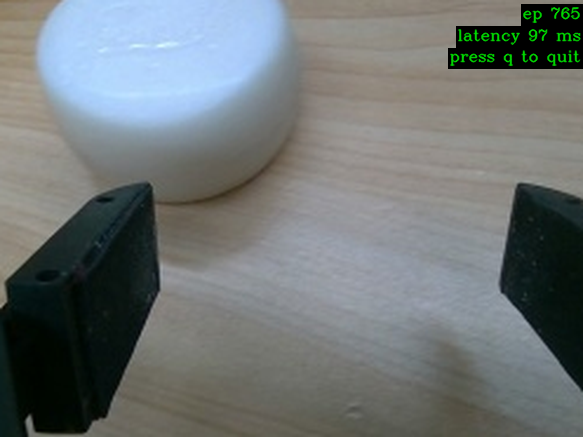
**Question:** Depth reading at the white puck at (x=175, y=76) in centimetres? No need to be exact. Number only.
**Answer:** 11

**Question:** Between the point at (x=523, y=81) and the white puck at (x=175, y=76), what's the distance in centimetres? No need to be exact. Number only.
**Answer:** 11

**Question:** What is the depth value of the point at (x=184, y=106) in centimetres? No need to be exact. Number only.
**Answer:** 11

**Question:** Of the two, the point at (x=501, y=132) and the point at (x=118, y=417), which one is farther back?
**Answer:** point at (x=501, y=132)

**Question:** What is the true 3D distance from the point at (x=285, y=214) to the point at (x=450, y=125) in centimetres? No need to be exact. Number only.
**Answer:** 6

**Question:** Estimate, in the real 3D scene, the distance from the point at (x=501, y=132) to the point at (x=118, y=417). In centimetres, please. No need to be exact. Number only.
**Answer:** 13

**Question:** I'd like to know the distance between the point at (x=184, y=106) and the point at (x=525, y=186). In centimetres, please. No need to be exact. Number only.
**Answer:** 7

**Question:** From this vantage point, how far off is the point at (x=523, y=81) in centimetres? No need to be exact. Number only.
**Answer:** 16

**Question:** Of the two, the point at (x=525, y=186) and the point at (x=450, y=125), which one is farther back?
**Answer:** point at (x=450, y=125)

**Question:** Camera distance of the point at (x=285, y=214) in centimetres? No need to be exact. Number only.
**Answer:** 14

